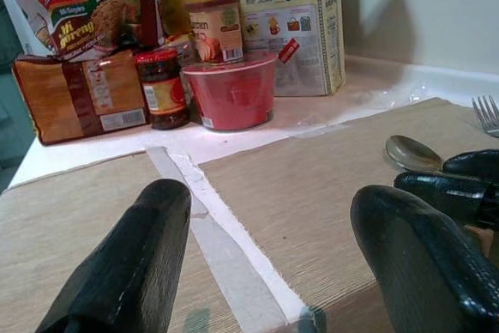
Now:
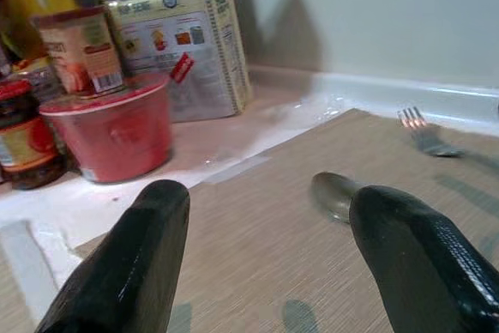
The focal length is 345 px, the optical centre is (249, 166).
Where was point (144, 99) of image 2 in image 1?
[258, 68]
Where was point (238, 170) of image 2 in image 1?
[323, 132]
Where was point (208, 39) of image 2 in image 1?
[314, 27]
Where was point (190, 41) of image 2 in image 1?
[299, 28]
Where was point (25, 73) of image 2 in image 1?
[172, 45]
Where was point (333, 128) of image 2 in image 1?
[412, 110]
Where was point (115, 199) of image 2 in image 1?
[225, 141]
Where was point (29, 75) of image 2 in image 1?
[175, 47]
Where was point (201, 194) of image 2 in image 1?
[291, 144]
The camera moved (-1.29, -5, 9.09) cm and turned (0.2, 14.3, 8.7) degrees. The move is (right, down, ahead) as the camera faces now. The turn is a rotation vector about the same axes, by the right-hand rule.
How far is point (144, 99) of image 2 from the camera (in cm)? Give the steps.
In image 1: (258, 68)
Lens distortion: small
With the camera's turn undone = (258, 68) rotated by (-0.2, -14.3, -8.7) degrees = (155, 73)
Parallax in y = 73 - 99 = -26 px
Pixels from centre = 73 - 166 = -93 px
Depth = (focal length × move down - pixels from centre × move ahead) / parallax = (345 × (-5) - (-93) × 9.09) / (-26) = (-1725 - (-845.37)) / (-26) = -879.63 / (-26) = 33.8 cm
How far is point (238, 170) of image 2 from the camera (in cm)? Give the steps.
In image 1: (323, 132)
Lens distortion: small
With the camera's turn undone = (323, 132) rotated by (-0.2, -14.3, -8.7) degrees = (230, 130)
Parallax in y = 130 - 170 = -40 px
Pixels from centre = 130 - 166 = -36 px
Depth = (focal length × move down - pixels from centre × move ahead) / parallax = (345 × (-5) - (-36) × 9.09) / (-40) = (-1725 - (-327.24)) / (-40) = -1397.76 / (-40) = 34.9 cm
